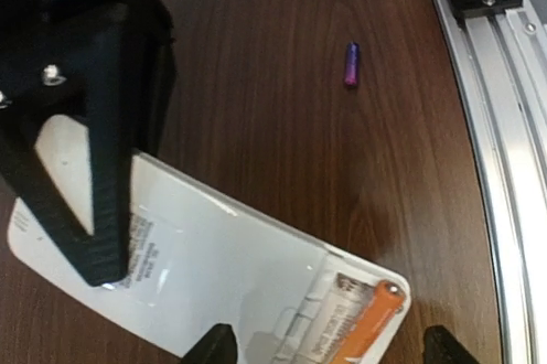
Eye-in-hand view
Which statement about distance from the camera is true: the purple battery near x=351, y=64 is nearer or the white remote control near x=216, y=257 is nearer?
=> the white remote control is nearer
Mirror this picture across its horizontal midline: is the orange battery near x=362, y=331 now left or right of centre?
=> right
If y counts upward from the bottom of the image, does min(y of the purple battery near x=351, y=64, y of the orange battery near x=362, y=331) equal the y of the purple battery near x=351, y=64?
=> no
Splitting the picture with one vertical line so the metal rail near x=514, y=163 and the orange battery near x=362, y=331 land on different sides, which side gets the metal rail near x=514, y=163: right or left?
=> right
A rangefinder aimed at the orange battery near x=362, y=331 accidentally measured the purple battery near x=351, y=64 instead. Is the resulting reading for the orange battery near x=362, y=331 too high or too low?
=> too high
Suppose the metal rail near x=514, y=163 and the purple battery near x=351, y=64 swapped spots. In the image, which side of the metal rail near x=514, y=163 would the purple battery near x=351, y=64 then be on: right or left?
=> right
